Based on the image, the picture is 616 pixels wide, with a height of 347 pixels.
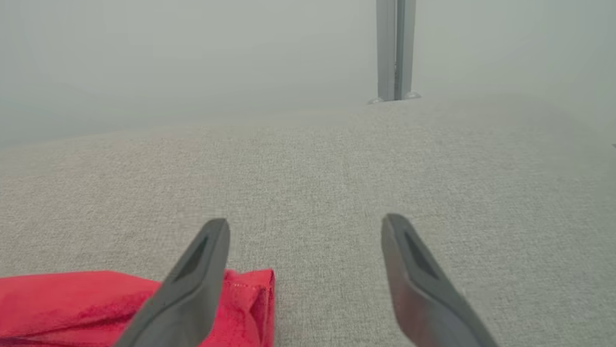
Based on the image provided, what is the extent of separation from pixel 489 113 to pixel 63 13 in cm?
71.6

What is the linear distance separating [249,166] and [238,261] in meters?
0.12

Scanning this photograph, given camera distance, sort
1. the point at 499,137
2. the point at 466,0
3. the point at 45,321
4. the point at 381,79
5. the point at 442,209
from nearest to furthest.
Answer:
1. the point at 45,321
2. the point at 442,209
3. the point at 499,137
4. the point at 466,0
5. the point at 381,79

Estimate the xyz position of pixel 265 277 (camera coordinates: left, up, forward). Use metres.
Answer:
(0.026, -0.062, 0.223)

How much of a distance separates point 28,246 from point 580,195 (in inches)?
16.48

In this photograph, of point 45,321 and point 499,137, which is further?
point 499,137

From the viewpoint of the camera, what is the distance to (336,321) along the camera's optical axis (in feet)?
0.69

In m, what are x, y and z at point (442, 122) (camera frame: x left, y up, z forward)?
(-0.136, 0.051, 0.393)

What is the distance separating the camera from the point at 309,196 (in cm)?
30.0

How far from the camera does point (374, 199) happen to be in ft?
0.96

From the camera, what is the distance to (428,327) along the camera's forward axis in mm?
76

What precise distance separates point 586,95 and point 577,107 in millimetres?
27

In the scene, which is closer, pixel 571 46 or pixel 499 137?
pixel 499 137

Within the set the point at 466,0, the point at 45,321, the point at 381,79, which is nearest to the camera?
the point at 45,321

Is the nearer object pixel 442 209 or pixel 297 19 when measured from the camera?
pixel 442 209

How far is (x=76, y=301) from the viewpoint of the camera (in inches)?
7.98

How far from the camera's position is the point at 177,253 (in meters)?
0.26

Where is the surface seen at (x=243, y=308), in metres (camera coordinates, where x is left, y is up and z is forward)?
(0.033, -0.068, 0.188)

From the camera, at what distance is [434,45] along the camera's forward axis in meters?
0.71

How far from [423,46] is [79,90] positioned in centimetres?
67.2

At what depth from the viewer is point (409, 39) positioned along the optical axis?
0.70 m

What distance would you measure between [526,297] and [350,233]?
110 millimetres

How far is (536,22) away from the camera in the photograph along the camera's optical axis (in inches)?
27.05
